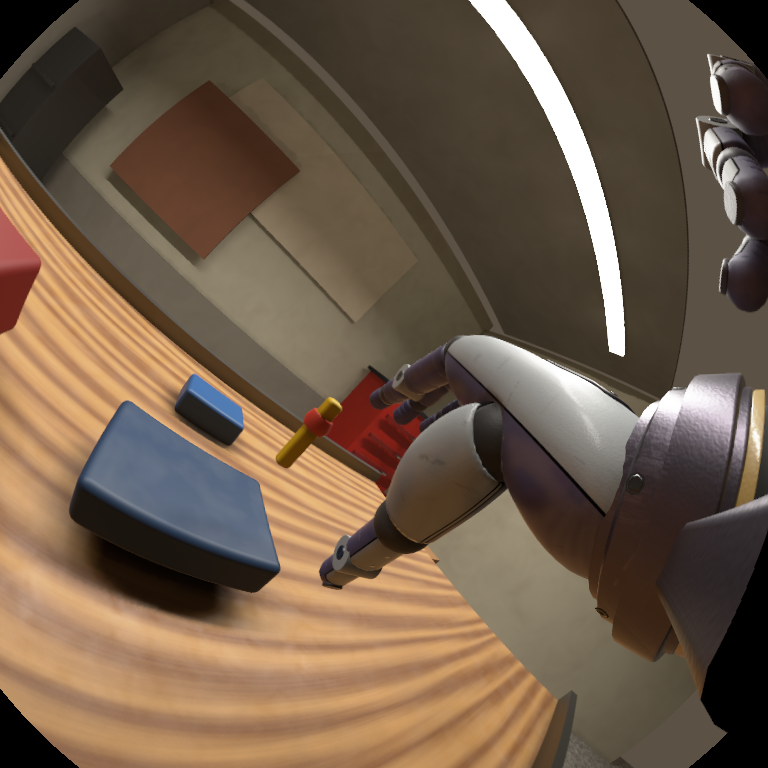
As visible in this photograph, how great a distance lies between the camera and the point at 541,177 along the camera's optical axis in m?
1.61

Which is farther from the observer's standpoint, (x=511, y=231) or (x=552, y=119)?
(x=511, y=231)

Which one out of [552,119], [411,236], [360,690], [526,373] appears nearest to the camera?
[526,373]

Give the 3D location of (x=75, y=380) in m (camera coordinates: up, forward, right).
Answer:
(0.004, 0.216, -0.371)

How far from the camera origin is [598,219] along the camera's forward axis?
1486 mm

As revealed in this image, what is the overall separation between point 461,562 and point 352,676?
10.579 feet

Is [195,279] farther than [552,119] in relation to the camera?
Yes

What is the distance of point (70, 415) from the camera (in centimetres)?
18.2

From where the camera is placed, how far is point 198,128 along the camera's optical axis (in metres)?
1.79

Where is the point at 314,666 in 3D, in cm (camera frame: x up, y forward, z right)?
(-27.5, 18.8, -6.8)

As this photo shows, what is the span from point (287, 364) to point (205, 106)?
330.4 centimetres

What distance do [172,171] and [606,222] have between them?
3881 mm

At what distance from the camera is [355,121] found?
8.541ft

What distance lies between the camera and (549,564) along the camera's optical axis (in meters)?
2.23

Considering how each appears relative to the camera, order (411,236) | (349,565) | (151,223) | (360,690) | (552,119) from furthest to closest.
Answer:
1. (411,236)
2. (151,223)
3. (552,119)
4. (360,690)
5. (349,565)

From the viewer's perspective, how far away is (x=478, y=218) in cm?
258.2

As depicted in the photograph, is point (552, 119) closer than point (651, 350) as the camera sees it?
Yes

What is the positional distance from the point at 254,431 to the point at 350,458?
1.358 ft

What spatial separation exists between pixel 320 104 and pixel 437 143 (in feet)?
5.63

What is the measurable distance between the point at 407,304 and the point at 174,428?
12.598 ft

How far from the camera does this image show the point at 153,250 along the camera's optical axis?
7.273 feet

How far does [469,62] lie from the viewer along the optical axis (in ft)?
3.48

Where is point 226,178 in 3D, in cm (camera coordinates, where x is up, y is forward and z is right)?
(210.9, 221.3, -161.6)
